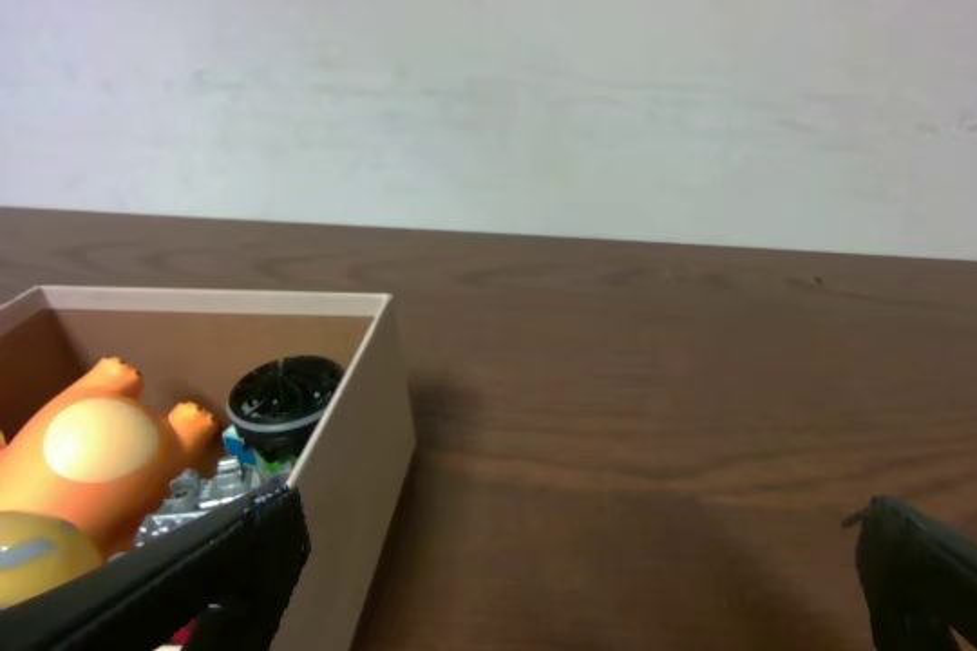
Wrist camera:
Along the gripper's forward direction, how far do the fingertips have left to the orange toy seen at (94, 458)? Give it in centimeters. It's 12.3cm.
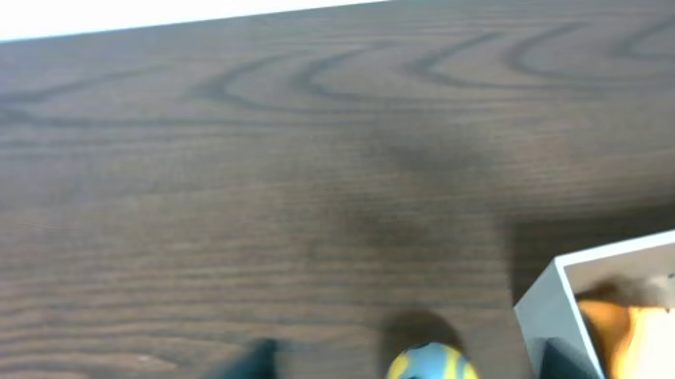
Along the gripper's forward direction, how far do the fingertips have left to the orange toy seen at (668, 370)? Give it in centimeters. It's 9.3cm.
